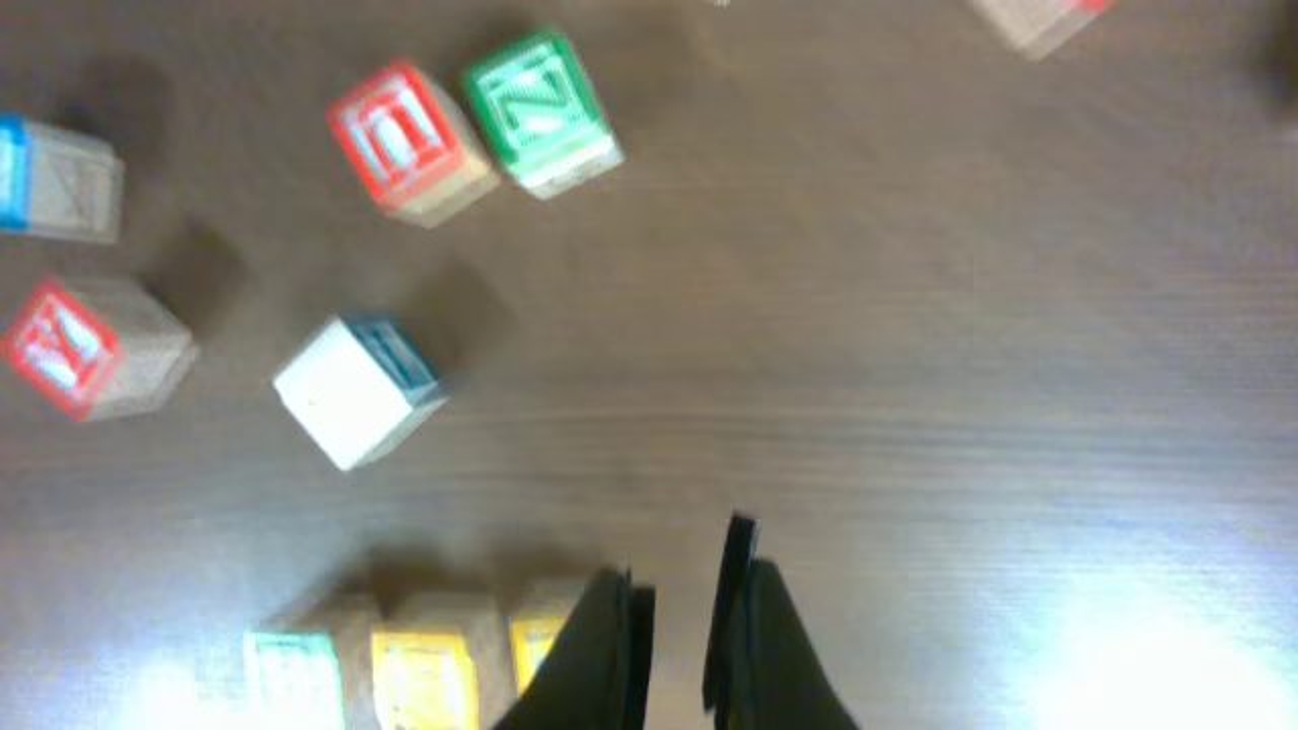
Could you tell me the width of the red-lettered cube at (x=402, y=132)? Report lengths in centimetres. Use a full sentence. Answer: From the image, the width of the red-lettered cube at (x=402, y=132) is estimated at 3.4 centimeters.
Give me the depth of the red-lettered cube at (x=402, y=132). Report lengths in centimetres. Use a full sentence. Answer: The distance from the camera to the red-lettered cube at (x=402, y=132) is 18.6 centimeters.
